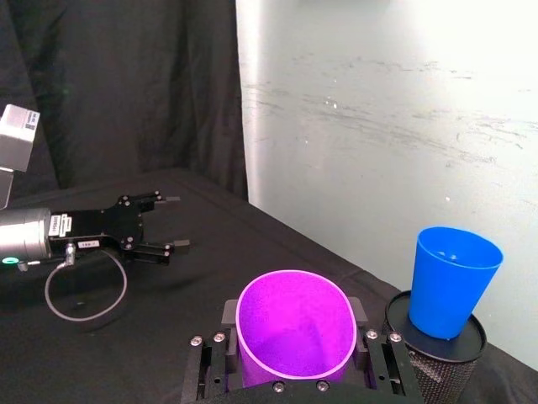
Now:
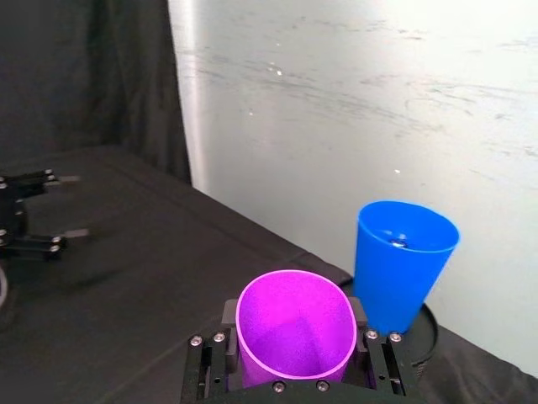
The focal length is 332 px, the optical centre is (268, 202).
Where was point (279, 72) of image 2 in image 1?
[335, 105]
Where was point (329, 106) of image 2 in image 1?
[382, 137]
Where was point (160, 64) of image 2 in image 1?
[227, 97]
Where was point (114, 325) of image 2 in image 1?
[204, 320]
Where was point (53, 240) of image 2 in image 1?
[165, 247]
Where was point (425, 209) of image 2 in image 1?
[473, 235]
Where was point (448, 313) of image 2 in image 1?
[500, 340]
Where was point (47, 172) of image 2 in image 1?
[156, 193]
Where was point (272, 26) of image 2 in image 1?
[330, 65]
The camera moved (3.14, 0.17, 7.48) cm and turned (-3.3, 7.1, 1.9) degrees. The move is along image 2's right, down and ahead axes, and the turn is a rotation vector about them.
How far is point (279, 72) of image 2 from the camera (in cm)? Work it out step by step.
Match in image 1: (335, 105)
Lens distortion: small
Without the rotation = (335, 105) rotated by (3.3, -7.1, -1.9) degrees = (290, 84)
Shift in y = 84 - 72 = 12 px
Pixels from centre = 84 - 202 = -118 px
Depth = (focal length · move down - pixels from centre · move ahead) / shift = (332 · 0.17 - (-118) · 7.48) / 12 = (56.44 - (-882.64)) / 12 = 939.08 / 12 = 78.3 cm
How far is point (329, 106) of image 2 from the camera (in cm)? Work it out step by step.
Match in image 1: (382, 137)
Lens distortion: small
Without the rotation = (382, 137) rotated by (3.3, -7.1, -1.9) degrees = (336, 116)
Shift in y = 116 - 106 = 10 px
Pixels from centre = 116 - 202 = -86 px
Depth = (focal length · move down - pixels from centre · move ahead) / shift = (332 · 0.17 - (-86) · 7.48) / 10 = (56.44 - (-643.28)) / 10 = 699.72 / 10 = 70.0 cm
